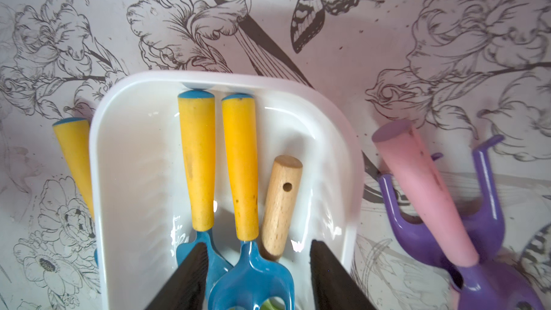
**How far forward of the tool tip is the pink handle at x=396, y=139, along the tool axis?**
5.0 centimeters.

**How far must the arm move sideways so the gripper is aligned with the pink handle at x=396, y=139?**
Right by 8.3 centimeters.

**vertical offset, wrist-cam image, gripper line to the pink handle at x=396, y=139**
Up by 3.1 centimeters.

